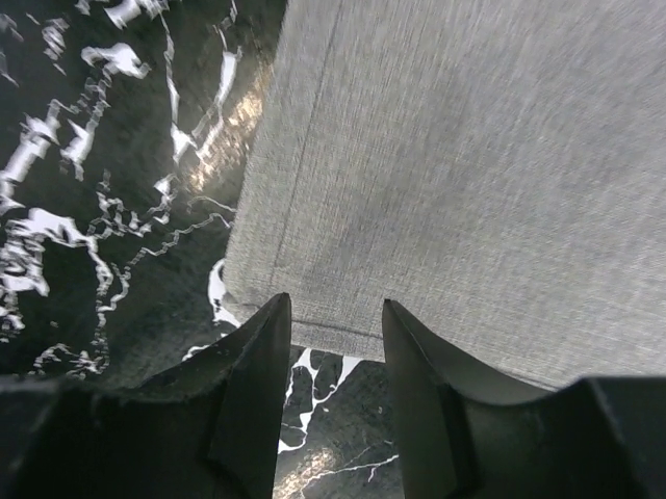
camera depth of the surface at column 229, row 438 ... 67 mm
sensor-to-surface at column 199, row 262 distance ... 175 mm
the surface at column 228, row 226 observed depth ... 168 mm
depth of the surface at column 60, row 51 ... 149 mm
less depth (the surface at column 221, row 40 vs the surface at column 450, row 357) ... the surface at column 450, row 357
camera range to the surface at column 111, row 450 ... 39 mm
